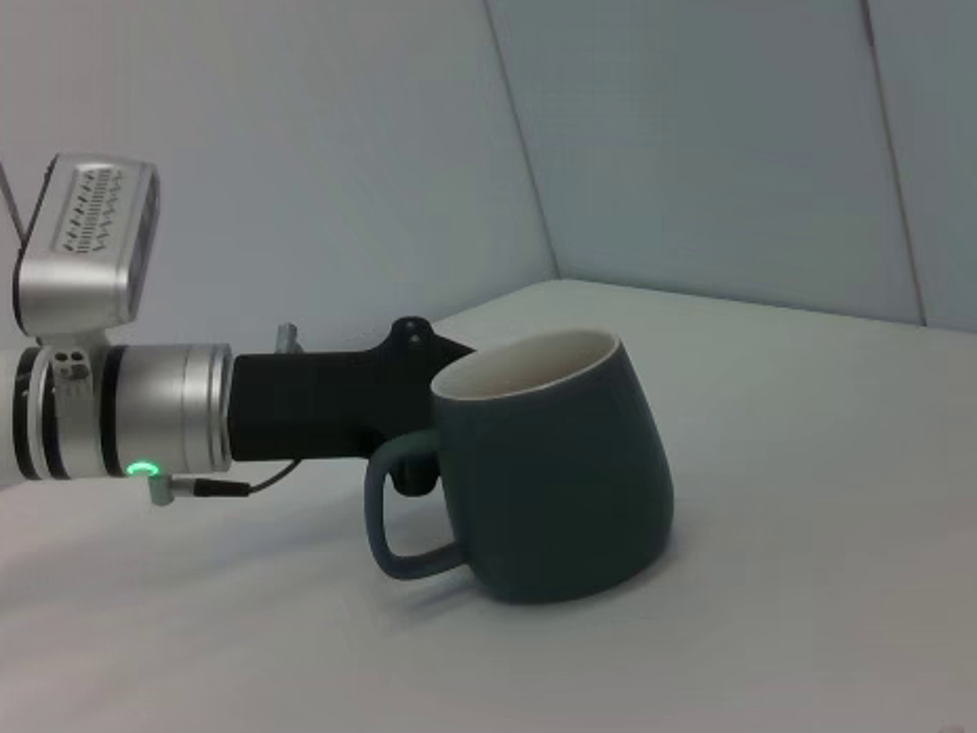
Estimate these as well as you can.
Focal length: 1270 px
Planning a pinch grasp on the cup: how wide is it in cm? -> 12.8
